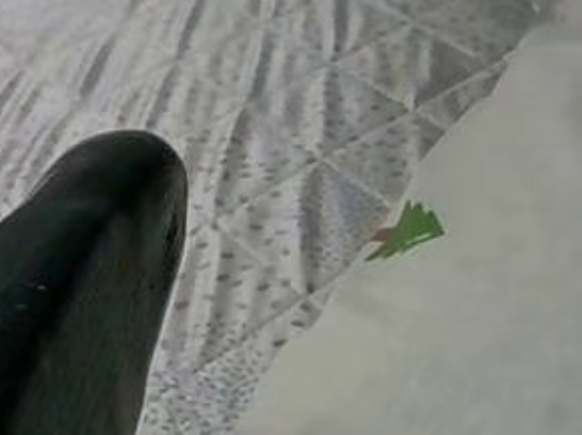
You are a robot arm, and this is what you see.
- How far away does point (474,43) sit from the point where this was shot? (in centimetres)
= 73.6
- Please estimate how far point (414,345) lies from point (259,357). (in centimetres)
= 17.9
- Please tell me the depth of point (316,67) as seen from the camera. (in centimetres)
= 73.3
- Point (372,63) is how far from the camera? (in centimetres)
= 73.0
